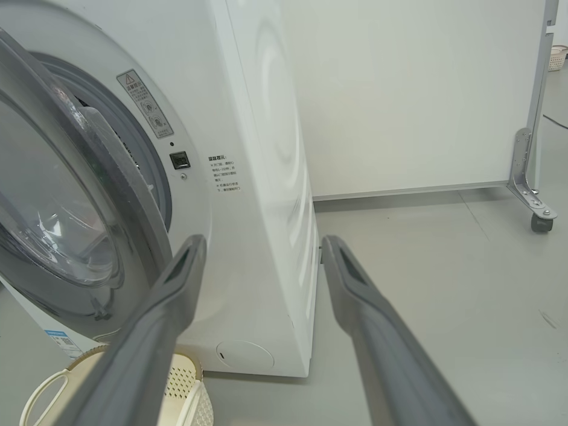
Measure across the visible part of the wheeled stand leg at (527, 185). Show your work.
True size ≈ 25.2 cm
Opposite edges: (514, 144), (542, 232)
Size in pixels = √((542 − 514)² + (232 − 144)²) = 92 px
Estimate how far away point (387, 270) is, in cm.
79.1
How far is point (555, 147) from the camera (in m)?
1.118
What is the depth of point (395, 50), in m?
0.734
